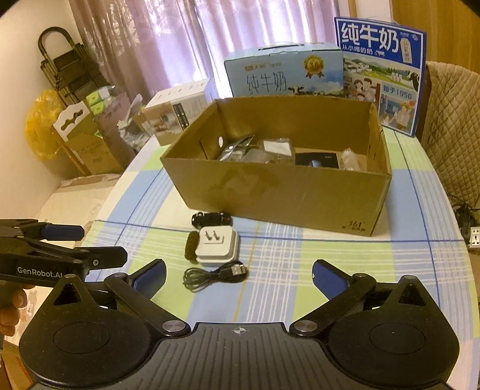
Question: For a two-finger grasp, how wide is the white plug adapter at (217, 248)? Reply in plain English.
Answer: The white plug adapter at (217, 248): about 0.062 meters.

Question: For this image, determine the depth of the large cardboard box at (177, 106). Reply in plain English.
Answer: Its depth is about 0.517 meters.

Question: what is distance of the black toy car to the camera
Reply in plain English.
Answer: Roughly 0.372 meters.

